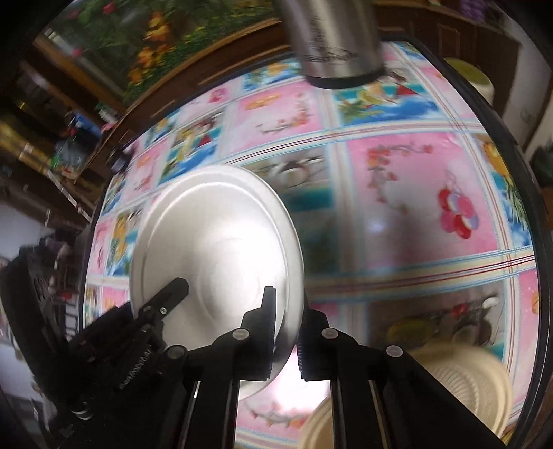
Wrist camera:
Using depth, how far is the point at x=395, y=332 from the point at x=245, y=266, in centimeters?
12.2 cm

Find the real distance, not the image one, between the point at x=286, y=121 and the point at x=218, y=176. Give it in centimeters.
14.8 cm

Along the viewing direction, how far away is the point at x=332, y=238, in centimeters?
16.7 cm

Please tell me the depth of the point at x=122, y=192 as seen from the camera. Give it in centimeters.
36.9 cm

